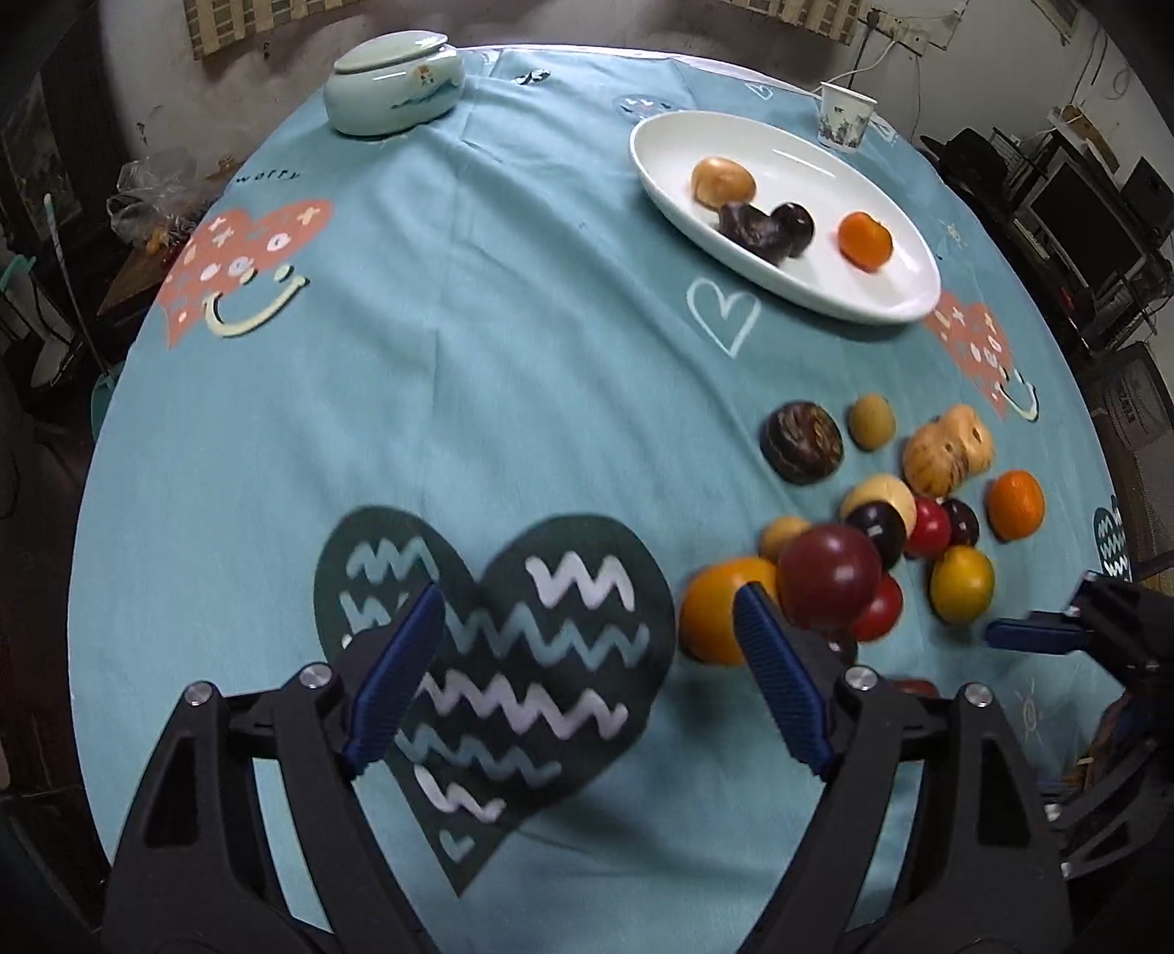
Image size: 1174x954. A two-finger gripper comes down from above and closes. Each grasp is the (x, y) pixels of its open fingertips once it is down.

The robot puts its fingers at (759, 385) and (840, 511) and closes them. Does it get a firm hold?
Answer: No

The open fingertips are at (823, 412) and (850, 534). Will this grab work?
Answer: No

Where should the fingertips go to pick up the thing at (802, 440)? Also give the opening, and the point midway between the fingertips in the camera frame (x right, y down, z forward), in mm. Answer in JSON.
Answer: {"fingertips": [[787, 389], [813, 511]], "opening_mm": 64, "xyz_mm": [102, -9, 198]}

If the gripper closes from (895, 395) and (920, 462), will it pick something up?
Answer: No

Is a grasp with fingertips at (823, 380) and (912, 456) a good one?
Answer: No

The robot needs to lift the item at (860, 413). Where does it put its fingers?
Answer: [[856, 391], [879, 463]]

